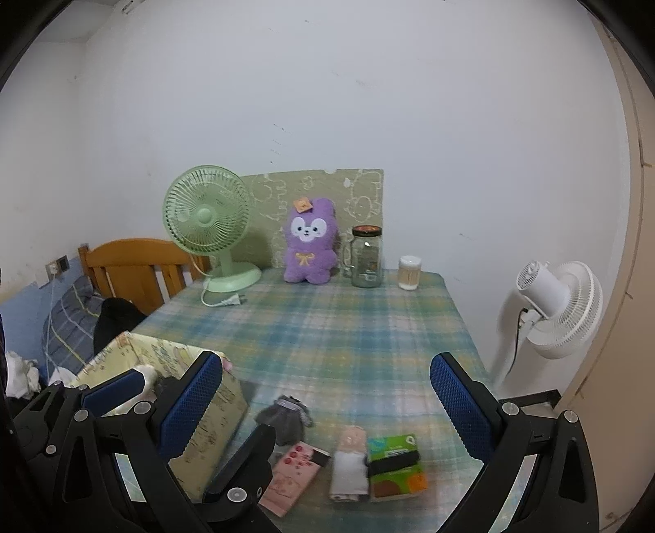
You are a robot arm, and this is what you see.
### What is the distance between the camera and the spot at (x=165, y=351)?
27.2 centimetres

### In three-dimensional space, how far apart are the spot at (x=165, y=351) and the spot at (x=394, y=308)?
42.9 centimetres

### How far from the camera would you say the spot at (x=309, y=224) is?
61.6 centimetres

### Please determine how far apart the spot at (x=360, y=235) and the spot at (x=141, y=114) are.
91.8 centimetres

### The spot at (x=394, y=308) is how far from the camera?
51.3 centimetres

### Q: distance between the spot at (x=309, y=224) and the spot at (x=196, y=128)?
49.3 centimetres

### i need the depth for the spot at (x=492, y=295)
67.5 centimetres

